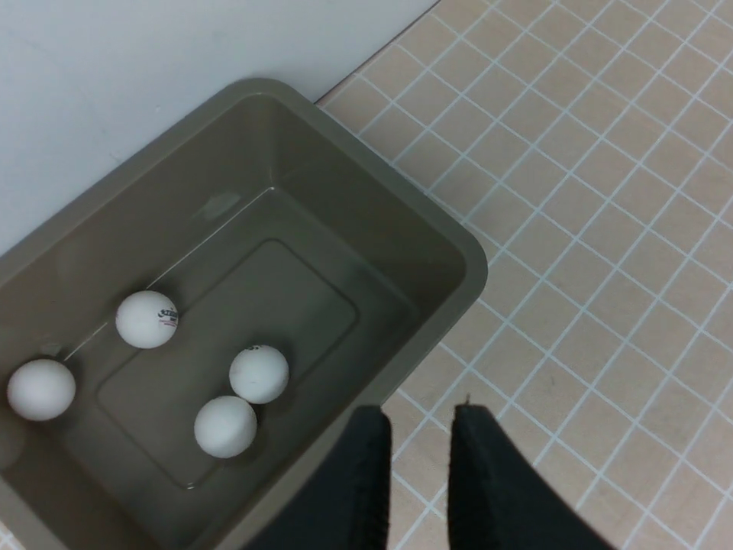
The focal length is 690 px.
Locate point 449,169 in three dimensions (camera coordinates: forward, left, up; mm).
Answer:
(573, -69, 88)

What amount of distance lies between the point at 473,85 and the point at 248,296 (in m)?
0.273

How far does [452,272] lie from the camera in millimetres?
462

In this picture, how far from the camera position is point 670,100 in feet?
1.998

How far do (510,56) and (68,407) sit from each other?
18.24 inches

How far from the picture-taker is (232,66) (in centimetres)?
47.6

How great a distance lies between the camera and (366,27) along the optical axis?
22.47 inches

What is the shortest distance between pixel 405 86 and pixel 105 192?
277mm

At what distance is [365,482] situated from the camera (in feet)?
0.289

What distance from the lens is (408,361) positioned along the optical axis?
41.4 cm

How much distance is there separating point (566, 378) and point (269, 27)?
325 millimetres

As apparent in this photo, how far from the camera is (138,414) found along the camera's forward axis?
0.486 meters

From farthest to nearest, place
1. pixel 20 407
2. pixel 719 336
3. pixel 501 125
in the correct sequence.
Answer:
pixel 501 125 > pixel 719 336 > pixel 20 407

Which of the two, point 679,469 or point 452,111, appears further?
point 452,111

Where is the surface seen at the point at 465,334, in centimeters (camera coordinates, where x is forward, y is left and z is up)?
(51.4, -7.4, -4.5)

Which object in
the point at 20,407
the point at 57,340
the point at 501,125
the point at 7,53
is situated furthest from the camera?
the point at 501,125

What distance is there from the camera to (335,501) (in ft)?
0.276

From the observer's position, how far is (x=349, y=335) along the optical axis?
51.3 cm

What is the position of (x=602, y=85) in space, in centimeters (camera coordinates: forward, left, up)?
(61.3, -21.2, 17.0)

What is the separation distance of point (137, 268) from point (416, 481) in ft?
0.813

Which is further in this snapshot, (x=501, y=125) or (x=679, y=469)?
(x=501, y=125)

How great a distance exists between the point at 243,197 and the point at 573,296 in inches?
10.57

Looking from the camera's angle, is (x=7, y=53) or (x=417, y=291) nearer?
(x=7, y=53)
